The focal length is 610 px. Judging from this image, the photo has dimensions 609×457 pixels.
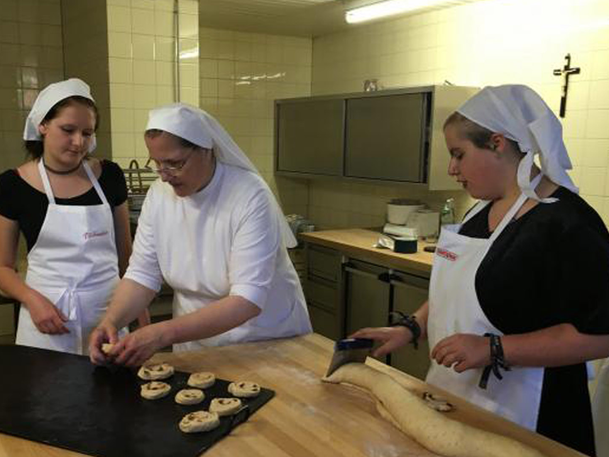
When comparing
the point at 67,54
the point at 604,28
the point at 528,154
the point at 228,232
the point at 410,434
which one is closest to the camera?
the point at 410,434

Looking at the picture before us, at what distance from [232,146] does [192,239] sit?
29 cm

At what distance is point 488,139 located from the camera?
142 centimetres

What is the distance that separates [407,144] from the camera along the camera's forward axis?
12.0 ft

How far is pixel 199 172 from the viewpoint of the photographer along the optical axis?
1.67m

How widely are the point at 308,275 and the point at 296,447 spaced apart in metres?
3.03

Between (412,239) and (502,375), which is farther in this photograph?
(412,239)

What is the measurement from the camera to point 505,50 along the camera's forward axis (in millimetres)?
3520

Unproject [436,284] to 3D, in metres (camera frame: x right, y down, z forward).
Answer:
(0.34, 0.15, 1.61)

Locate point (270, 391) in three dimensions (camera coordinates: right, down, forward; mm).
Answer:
(-75, 362, 1366)

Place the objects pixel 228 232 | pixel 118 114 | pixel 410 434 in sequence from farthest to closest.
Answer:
pixel 118 114 > pixel 228 232 > pixel 410 434

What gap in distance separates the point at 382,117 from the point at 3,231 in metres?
2.52

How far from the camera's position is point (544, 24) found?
330cm

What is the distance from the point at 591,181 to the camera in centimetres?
314

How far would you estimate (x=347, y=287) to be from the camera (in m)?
3.79

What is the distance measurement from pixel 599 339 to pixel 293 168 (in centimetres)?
359

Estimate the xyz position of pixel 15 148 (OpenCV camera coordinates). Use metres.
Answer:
(-2.05, -0.57, 4.26)

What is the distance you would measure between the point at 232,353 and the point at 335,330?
2.39 metres

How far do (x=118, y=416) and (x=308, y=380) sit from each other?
0.44m

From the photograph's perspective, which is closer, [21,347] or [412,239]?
[21,347]

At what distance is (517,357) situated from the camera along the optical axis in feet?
4.39

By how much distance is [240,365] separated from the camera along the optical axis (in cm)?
153

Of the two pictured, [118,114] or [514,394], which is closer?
[514,394]
